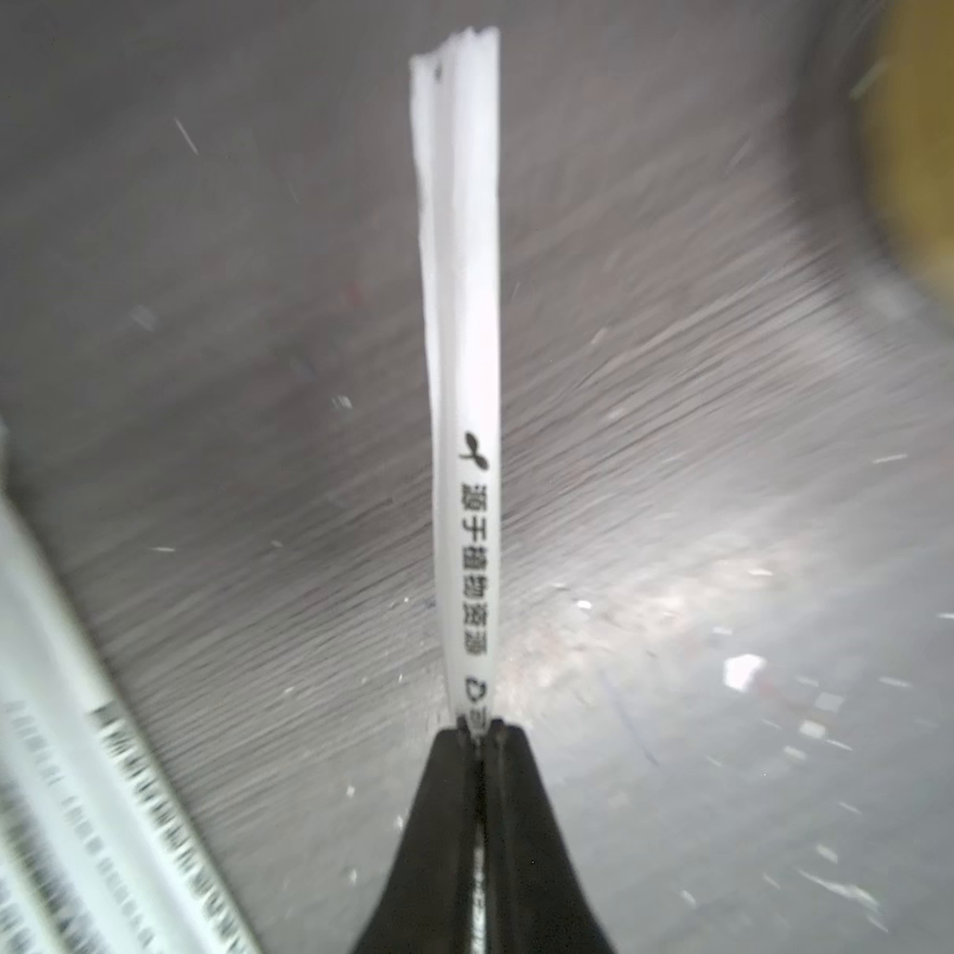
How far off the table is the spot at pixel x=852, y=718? 0.0 inches
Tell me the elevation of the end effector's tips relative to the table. 1.9 inches
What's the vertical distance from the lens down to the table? 5.3 inches
